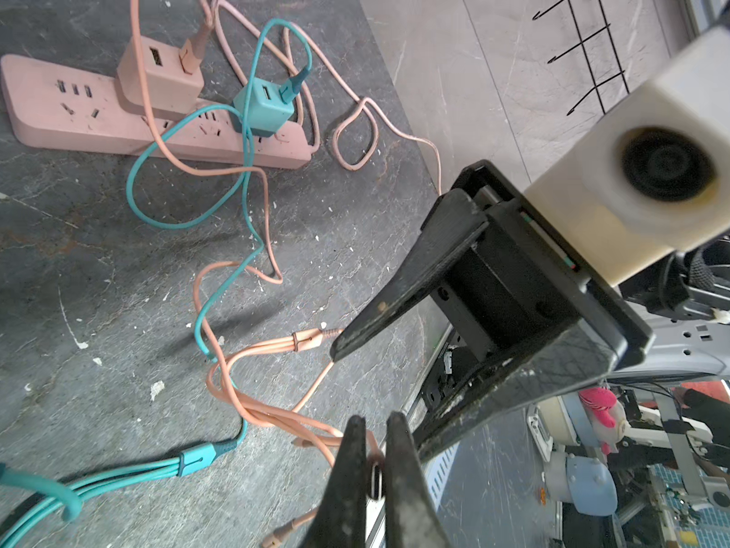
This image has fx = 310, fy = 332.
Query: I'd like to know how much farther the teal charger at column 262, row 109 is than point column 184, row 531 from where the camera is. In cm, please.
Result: 4.8
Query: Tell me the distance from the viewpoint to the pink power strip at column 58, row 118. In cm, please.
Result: 19.3
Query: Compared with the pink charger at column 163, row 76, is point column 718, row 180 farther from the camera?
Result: no
